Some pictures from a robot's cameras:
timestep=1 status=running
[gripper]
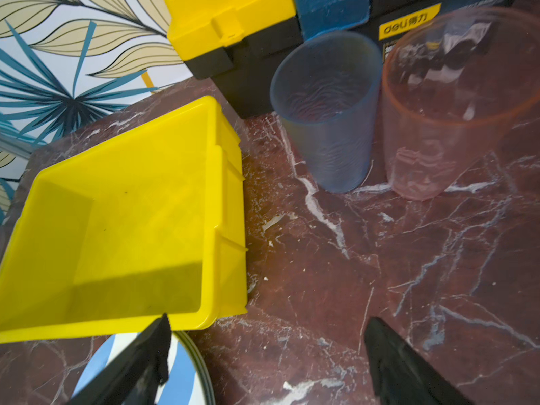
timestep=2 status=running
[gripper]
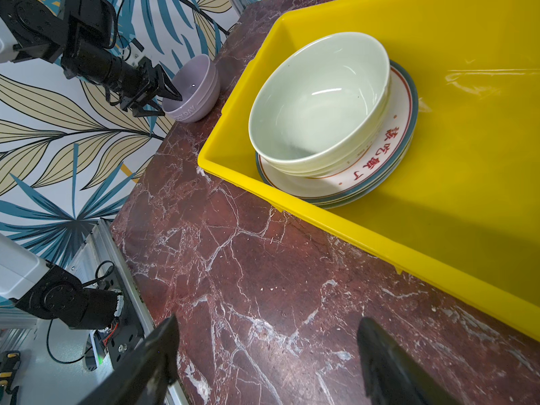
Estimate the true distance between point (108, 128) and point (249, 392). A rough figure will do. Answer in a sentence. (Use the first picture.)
I'd say 24 inches.

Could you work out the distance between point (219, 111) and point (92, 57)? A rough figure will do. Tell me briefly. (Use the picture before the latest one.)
Around 16 inches.

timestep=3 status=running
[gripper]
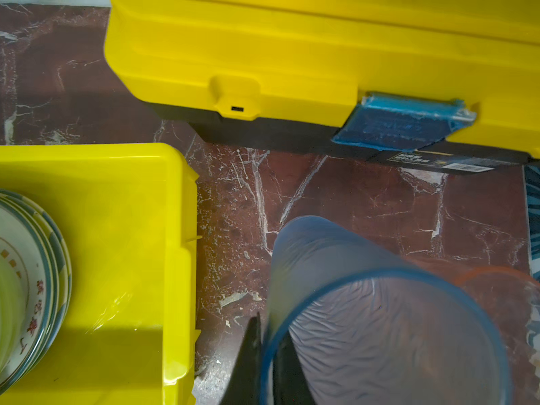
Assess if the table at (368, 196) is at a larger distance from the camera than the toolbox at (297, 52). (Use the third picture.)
Yes.

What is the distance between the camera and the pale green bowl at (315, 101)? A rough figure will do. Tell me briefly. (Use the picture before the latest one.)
About 11 inches from the camera.

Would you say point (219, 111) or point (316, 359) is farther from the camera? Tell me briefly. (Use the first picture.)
Probably point (219, 111).

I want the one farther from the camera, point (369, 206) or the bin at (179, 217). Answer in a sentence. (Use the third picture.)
Point (369, 206) lies farther out.

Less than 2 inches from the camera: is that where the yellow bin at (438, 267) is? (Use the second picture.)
No.

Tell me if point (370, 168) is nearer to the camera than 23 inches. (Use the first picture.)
Yes.

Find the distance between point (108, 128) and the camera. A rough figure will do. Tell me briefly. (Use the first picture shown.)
22 inches or so.

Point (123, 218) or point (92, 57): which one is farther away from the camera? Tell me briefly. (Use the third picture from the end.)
Probably point (92, 57).

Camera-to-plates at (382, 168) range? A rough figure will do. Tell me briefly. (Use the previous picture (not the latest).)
About 9 inches from the camera.

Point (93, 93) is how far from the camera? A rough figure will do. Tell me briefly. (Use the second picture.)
21 inches, roughly.

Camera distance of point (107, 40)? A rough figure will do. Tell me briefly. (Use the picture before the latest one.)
Approximately 16 inches.

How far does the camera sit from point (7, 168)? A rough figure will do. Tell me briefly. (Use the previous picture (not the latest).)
19 inches from the camera.

